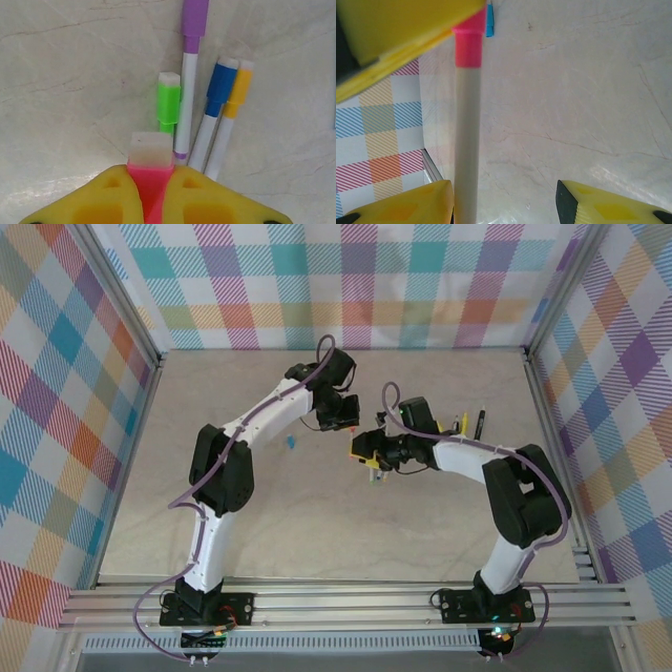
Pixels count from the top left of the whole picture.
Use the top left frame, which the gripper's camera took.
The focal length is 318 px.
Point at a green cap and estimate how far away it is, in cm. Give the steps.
Position in the image: (169, 102)
Edges: (156, 104), (179, 104)
Apparent size = 179 - 156 = 23 px
True size ≈ 1.4 cm
Depth = focal length × true size / apparent size = 318 × 1.4 / 23 = 19.4 cm
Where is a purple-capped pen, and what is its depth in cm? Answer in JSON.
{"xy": [192, 32], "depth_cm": 19.2}
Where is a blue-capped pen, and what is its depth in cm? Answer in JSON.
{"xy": [219, 90], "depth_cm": 20.9}
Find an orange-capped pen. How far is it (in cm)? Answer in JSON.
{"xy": [237, 94], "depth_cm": 21.6}
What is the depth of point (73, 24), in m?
0.172
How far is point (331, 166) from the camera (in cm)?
29.7
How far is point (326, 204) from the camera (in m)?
0.308
